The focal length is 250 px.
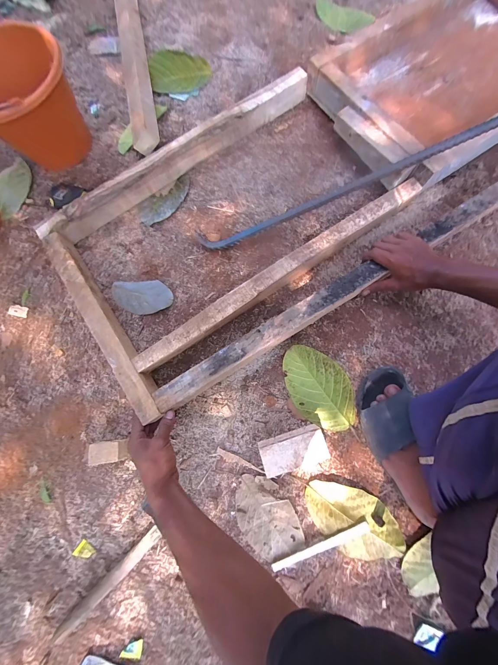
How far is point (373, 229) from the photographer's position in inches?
22.56

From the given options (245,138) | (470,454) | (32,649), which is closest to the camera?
(470,454)

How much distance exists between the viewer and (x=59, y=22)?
75.2cm

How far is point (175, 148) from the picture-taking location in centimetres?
56.9

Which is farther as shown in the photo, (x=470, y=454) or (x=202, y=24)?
(x=202, y=24)

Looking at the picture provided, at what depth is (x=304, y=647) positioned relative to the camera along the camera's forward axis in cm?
16.9

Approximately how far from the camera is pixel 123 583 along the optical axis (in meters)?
0.447

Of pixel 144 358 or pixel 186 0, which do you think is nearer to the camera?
pixel 144 358

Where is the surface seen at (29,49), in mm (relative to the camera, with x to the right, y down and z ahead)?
(-468, -603, 535)

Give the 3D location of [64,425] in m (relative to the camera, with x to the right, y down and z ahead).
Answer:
(-0.375, 0.188, 0.509)

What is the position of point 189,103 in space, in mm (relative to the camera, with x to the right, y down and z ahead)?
(-156, -603, 661)

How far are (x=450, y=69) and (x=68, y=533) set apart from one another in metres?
1.346

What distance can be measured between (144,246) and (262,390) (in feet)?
1.399

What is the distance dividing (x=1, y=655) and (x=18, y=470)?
0.292m

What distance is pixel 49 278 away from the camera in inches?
22.69

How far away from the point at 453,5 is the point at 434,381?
0.975 meters

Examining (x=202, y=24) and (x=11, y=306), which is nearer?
(x=11, y=306)

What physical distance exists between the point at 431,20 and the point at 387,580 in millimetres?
1284

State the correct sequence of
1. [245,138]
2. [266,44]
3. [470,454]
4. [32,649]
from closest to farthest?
1. [470,454]
2. [32,649]
3. [245,138]
4. [266,44]

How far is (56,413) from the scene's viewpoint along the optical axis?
0.513 m

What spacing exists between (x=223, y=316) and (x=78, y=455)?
40.0 centimetres

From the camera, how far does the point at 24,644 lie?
432 millimetres

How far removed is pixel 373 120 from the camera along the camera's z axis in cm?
54.3
